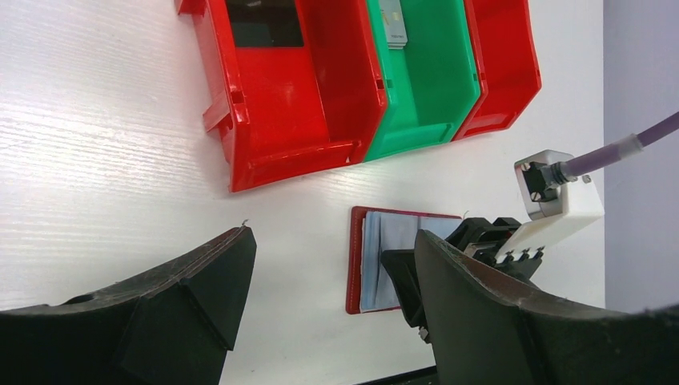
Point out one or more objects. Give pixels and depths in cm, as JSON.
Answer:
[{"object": "green bin", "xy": [424, 88], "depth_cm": 37.3}]

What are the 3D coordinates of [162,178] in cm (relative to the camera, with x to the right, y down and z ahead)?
(-13.0, -1.3, 24.8)

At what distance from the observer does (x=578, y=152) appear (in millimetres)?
613

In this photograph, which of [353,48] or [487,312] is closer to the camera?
[487,312]

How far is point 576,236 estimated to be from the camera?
59.6 centimetres

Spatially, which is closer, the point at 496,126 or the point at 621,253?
the point at 496,126

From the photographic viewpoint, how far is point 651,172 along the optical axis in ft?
2.089

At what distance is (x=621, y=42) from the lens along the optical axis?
69.7 cm

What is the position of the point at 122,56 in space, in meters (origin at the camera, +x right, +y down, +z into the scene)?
(-0.153, -0.096, 0.237)

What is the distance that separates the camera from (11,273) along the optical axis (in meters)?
0.202

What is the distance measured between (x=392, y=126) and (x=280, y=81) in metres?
0.131

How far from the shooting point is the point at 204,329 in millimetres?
99

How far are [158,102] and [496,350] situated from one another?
26.3 centimetres

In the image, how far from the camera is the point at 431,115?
0.374 meters

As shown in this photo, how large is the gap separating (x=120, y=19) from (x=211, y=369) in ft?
0.811

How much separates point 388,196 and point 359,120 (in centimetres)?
10.7

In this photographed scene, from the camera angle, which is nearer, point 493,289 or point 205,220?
point 493,289

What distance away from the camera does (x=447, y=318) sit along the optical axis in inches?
3.95
